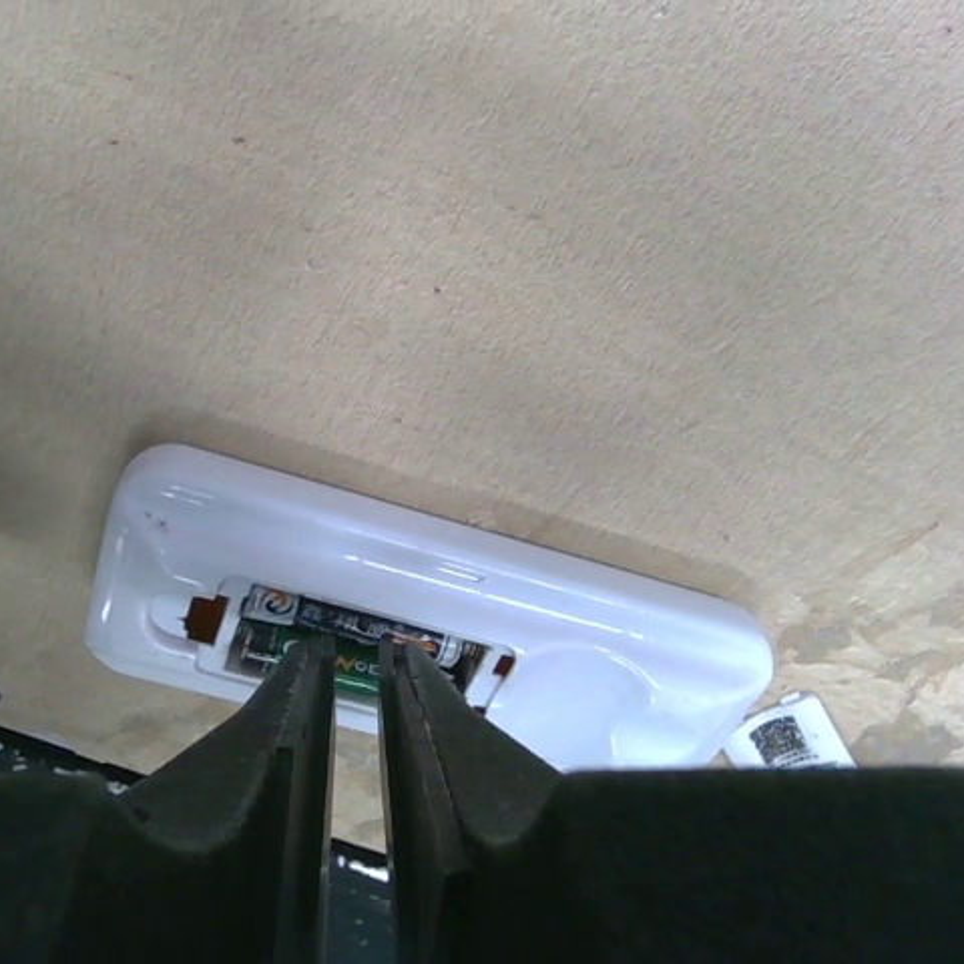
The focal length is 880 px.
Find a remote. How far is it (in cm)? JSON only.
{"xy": [306, 533], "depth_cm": 14.9}
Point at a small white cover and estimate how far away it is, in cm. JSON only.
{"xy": [788, 734], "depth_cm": 19.9}
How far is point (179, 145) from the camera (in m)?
0.138
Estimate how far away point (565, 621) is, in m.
0.162
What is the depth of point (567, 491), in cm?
16.9
